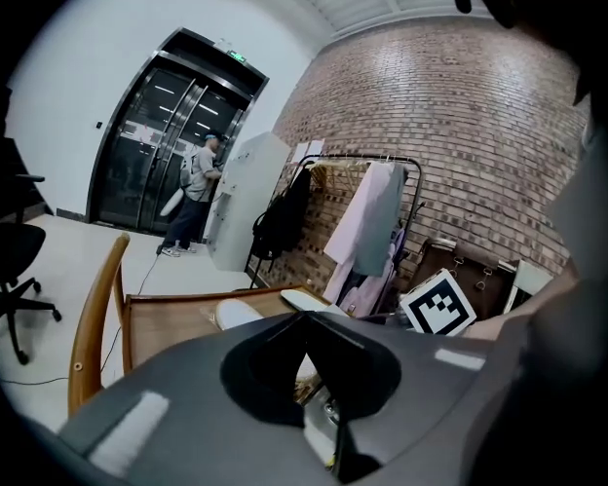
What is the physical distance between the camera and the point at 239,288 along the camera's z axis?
5.178 feet

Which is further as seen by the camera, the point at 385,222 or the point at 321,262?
the point at 321,262

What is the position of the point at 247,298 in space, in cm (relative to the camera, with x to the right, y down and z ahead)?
(-17.6, 17.5, 42.9)

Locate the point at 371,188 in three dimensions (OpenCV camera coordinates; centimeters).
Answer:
(29.8, -24.0, 59.2)

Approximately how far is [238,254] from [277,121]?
2544mm

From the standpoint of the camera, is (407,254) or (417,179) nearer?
(407,254)

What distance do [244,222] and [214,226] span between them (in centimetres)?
67.3

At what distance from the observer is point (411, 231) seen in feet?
2.739

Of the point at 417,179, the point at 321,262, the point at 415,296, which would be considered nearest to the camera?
the point at 415,296

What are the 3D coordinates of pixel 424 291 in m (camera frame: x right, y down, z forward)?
(0.130, 0.053, 0.129)

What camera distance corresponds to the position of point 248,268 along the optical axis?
78.61 inches

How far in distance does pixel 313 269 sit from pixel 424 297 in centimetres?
118.2

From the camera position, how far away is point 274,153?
1.682 meters

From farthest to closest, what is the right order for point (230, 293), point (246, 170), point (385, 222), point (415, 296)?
point (246, 170)
point (385, 222)
point (230, 293)
point (415, 296)

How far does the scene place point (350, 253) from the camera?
0.612 m

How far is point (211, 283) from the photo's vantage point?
56.56 inches

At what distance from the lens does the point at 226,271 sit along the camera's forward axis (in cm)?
181.4

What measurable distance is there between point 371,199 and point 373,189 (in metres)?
0.049

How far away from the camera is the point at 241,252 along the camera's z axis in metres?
1.874

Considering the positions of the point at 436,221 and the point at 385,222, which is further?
the point at 436,221

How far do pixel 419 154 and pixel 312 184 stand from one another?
99.9cm

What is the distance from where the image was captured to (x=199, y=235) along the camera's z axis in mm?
2164

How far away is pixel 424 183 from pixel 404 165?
21.1cm
